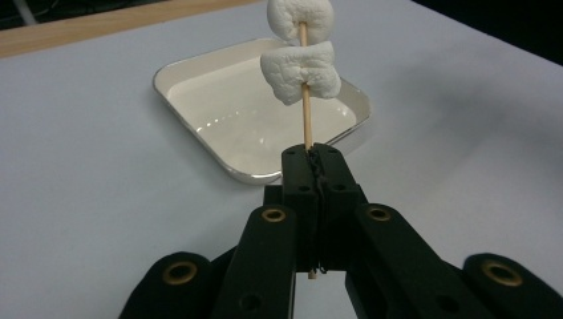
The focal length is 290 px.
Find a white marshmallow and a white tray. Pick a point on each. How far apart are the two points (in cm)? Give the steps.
White marshmallow: at (294, 16), depth ~ 10.2 cm
White tray: at (214, 88), depth ~ 27.1 cm
Gap across the image ~ 7.0 cm
Depth gap = 27.1 - 10.2 = 16.9 cm
Straight-line distance = sqrt(gap across the image**2 + depth gap**2) = sqrt(7.0**2 + 16.9**2) = 18.3 cm
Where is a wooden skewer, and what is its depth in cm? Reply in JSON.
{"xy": [303, 89], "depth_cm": 9.7}
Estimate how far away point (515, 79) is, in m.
0.363
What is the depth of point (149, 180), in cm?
20.0
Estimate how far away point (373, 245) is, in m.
0.062
